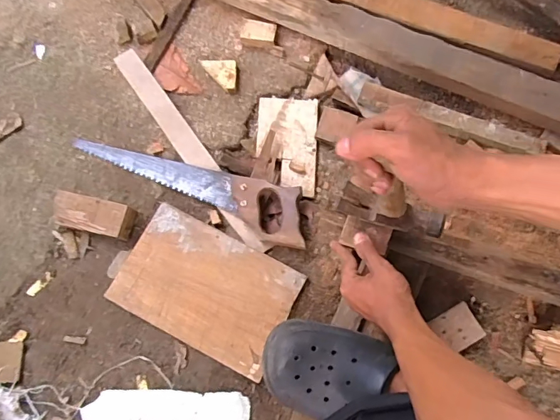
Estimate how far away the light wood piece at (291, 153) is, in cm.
77.3
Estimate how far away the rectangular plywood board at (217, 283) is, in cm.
70.4
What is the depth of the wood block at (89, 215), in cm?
72.2
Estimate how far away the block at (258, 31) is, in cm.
80.3
